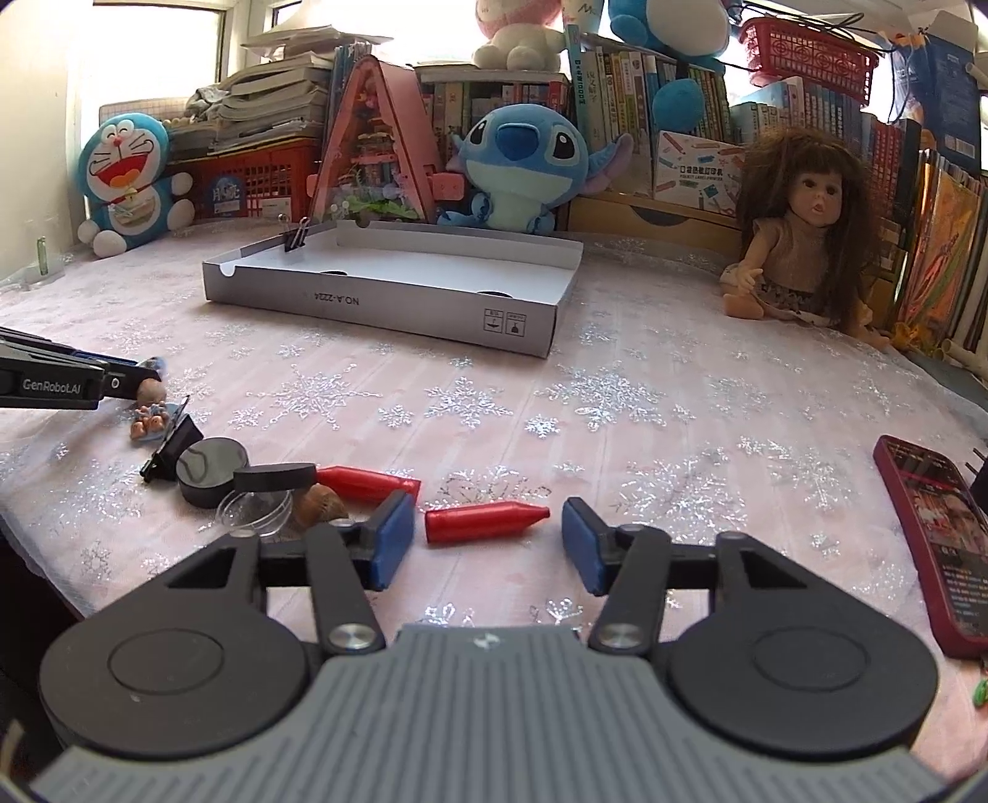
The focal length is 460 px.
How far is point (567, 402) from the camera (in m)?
0.25
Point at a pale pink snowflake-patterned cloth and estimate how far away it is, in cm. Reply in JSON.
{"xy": [694, 422], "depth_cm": 23.9}
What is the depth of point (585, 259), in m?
0.54
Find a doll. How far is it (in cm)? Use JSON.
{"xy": [804, 210], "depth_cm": 38.5}
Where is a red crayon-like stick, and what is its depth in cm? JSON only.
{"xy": [471, 522], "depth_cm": 15.8}
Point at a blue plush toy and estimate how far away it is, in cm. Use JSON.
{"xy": [526, 160], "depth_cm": 45.0}
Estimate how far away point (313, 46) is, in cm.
55.0
